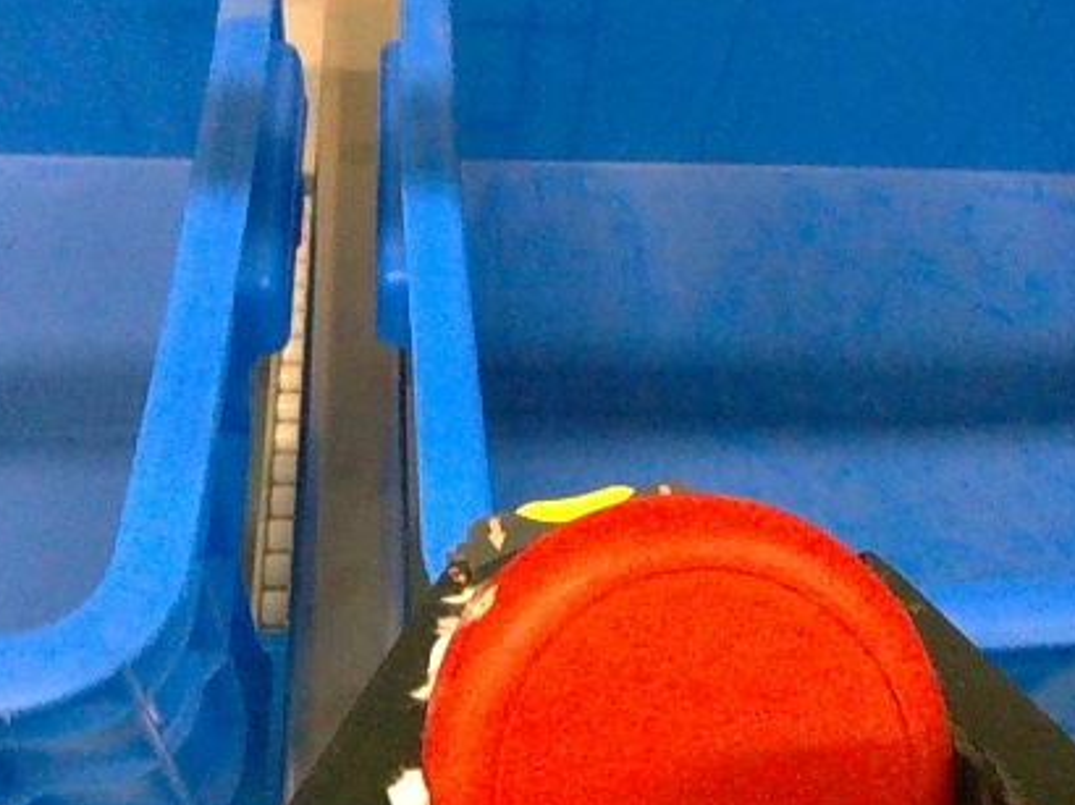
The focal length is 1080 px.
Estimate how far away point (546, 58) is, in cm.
45.7
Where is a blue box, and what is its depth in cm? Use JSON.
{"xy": [6, 111], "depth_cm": 44.4}
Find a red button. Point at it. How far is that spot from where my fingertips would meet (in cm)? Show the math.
Where the fingertips would meet: at (669, 610), depth ≈ 10.0 cm
Red button: at (688, 746), depth ≈ 6.8 cm
Forward = object depth - fingertip depth = 6.8 - 10.0 = -3.2 cm
Right of the fingertips ≈ -0.2 cm
Down from the fingertips ≈ 0.1 cm
Straight-line distance = sqrt(forward^2 + right^2 + down^2) = sqrt((-3.2)^2 + (-0.2)^2 + 0.1^2) = 3.2 cm
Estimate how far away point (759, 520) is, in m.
0.070
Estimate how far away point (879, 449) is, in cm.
44.4
